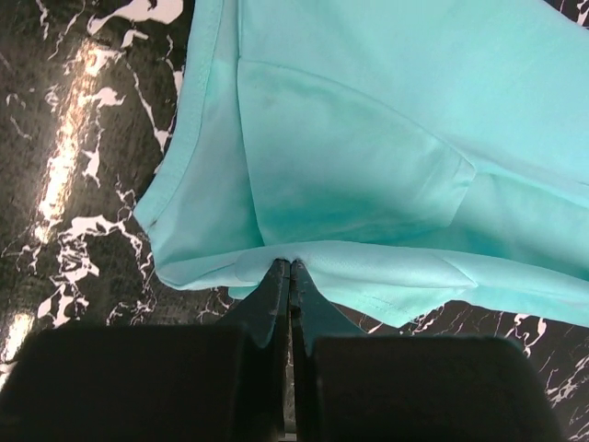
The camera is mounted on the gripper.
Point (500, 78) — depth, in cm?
25.2
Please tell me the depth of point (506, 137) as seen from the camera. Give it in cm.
27.2
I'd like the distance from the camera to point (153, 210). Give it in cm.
22.2
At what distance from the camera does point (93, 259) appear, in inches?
9.0
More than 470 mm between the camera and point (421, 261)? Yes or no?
No
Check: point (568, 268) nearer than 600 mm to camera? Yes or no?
Yes
